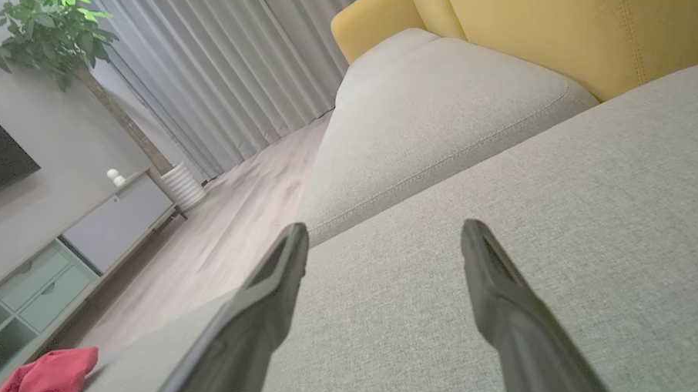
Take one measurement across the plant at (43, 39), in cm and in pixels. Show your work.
Real size ≈ 73.6 cm
Endpoints: (2, 69), (87, 8)
Size in the image = sqrt((87 - 2)^2 + (69 - 8)^2) = 105 px
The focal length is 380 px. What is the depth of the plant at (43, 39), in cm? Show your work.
Depth = focal length * real size / size in the image = 380 * 73.6 / 105 = 266.4 cm
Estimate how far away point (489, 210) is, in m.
0.33
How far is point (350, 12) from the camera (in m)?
2.67
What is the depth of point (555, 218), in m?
0.28
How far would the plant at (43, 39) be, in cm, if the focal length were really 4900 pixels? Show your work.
Depth = focal length * real size / size in the image = 4900 * 73.6 / 105 = 3434.7 cm
